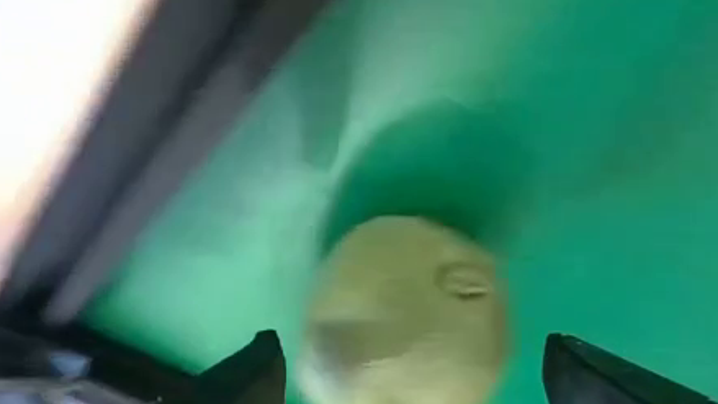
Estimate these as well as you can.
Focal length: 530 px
(1) In this picture, how far from the camera is the pale yellow-green fruit (mm)? No need to be exact. Tell me briefly.
Solution: Somewhere near 105 millimetres.
(2) Tell me the sideways distance I'd have to cover to line up with the pale yellow-green fruit. (Unit: mm) No need to be exact. Tell me briefly.
Solution: I'd say 3 millimetres left.
